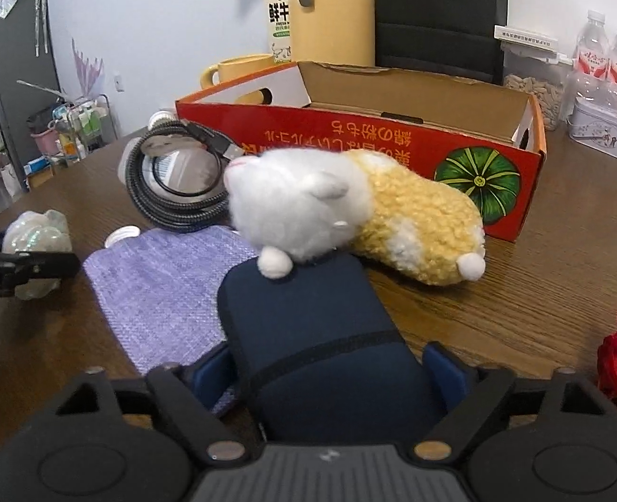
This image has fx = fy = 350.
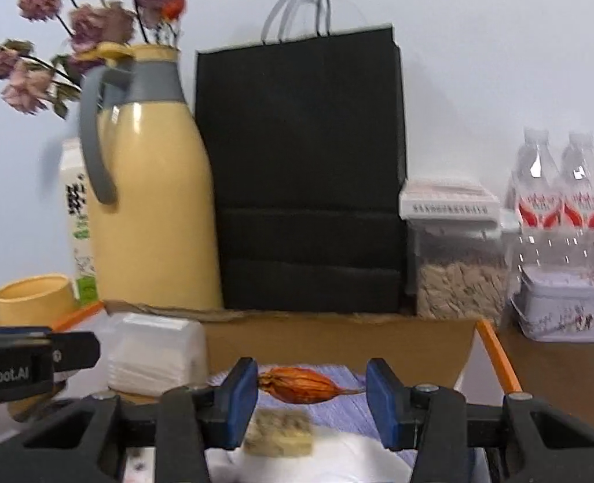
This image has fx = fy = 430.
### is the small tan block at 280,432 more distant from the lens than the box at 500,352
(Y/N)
N

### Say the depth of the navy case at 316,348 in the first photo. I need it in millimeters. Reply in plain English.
The navy case at 316,348 in the first photo lies at roughly 126 mm from the camera.

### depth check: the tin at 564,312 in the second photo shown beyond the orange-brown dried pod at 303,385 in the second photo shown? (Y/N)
Y

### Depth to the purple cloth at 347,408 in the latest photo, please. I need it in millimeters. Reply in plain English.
In camera coordinates, the purple cloth at 347,408 in the latest photo has a depth of 214 mm.

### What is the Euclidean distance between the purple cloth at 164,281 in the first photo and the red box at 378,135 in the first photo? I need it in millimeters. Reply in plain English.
Going straight from the purple cloth at 164,281 in the first photo to the red box at 378,135 in the first photo covers 165 mm.

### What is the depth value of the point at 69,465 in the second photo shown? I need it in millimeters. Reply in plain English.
The estimated depth of the point at 69,465 in the second photo shown from the camera is 56 mm.

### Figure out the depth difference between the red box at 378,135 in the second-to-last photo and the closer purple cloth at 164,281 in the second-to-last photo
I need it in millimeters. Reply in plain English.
Compared with the purple cloth at 164,281 in the second-to-last photo, the red box at 378,135 in the second-to-last photo is farther from the lens by 36 mm.

